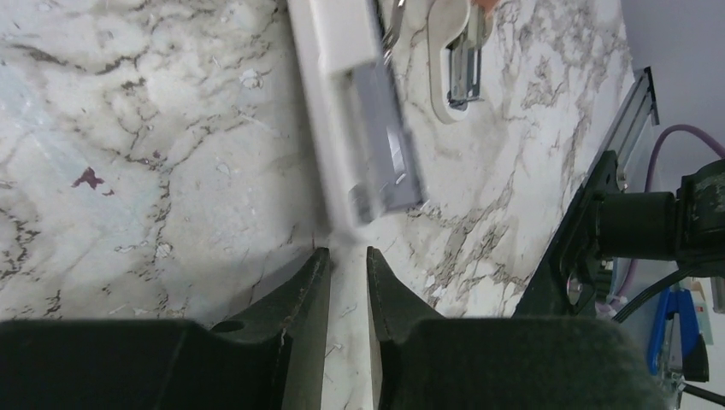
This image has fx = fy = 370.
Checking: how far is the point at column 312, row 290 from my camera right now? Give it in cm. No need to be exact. 10
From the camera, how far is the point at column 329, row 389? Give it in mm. 157
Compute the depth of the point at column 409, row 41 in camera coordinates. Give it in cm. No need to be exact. 19
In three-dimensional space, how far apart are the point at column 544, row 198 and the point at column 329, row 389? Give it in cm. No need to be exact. 24
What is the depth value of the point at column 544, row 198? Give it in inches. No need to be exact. 12
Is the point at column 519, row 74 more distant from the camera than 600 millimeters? No.
